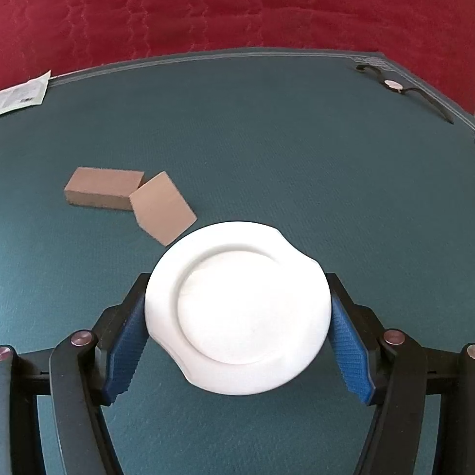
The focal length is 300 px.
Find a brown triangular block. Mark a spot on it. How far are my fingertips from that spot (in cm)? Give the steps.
Where the fingertips would meet: at (241, 278), depth ≈ 13.1 cm
Brown triangular block: at (161, 211), depth ≈ 18.3 cm
Ahead = object depth − fingertip depth = 18.3 − 13.1 = 5.2 cm
Right of the fingertips ≈ -5.0 cm
Down from the fingertips ≈ -2.8 cm
Straight-line distance = √(ahead² + right² + down²) = √(5.2² + (-5.0)² + (-2.8)²) = 7.7 cm
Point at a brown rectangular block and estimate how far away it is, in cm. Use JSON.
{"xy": [91, 187], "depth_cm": 19.4}
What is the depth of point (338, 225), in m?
0.199
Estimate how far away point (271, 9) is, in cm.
44.5
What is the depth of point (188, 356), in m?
0.089
